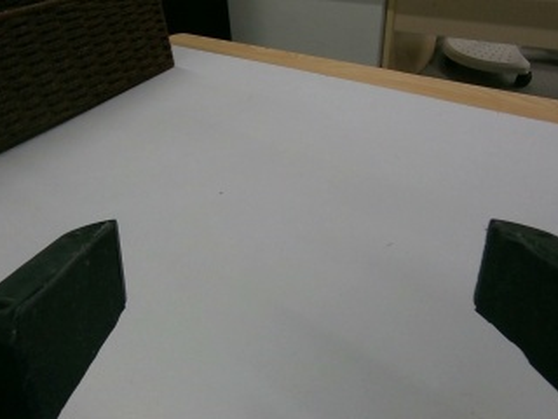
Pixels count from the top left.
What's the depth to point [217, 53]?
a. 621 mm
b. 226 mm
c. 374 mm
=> a
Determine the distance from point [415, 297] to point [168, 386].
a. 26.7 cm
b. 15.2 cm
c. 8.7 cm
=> b
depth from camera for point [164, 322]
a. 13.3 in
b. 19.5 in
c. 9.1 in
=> c
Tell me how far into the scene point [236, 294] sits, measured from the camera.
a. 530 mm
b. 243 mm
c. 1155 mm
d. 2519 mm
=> b
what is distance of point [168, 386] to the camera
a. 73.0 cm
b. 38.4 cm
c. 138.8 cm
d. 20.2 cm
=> d
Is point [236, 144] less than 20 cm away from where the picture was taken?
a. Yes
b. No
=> b
